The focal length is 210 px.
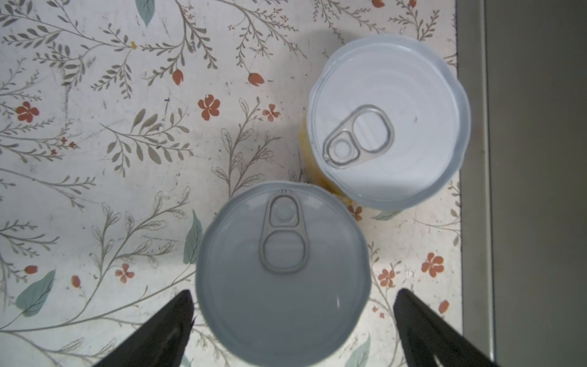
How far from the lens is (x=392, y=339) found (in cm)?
14.9

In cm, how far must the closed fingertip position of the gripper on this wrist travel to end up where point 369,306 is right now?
8.5

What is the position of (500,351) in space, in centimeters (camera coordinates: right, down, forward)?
(13.0, 9.9, 12.9)

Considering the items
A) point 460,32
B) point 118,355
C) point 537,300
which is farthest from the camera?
point 460,32

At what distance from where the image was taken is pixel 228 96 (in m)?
0.15

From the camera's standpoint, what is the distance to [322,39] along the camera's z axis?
0.16 meters

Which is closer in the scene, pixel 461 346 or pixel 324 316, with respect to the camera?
pixel 461 346

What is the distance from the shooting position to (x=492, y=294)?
5.27 inches

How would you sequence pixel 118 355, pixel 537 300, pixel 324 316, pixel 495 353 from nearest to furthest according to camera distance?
pixel 118 355
pixel 324 316
pixel 537 300
pixel 495 353

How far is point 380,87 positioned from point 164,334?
128mm

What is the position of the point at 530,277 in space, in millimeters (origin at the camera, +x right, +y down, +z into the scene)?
(132, 49, 115)

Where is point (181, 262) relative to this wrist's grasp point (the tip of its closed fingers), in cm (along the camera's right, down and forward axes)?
(-7.9, 0.2, 5.2)

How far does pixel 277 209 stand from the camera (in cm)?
9.0

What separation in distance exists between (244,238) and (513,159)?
16.1 centimetres

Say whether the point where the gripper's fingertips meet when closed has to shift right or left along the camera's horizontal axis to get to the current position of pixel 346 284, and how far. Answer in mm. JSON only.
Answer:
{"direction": "right", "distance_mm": 24}

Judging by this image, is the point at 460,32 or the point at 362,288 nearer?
the point at 362,288

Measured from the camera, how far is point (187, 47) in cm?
15.3

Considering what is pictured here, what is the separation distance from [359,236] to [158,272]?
141 mm

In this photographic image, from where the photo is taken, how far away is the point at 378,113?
0.09m

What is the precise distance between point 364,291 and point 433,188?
53 mm

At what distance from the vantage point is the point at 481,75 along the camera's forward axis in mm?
144

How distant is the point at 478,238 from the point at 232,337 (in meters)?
0.17

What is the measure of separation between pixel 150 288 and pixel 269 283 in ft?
0.36

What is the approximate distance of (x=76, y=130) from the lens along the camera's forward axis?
0.15m

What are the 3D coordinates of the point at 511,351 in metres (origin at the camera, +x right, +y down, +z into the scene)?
(0.131, 0.094, 0.123)

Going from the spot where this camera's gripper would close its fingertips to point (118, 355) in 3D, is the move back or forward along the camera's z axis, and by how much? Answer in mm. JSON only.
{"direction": "back", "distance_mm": 33}

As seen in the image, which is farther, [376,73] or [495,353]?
[495,353]
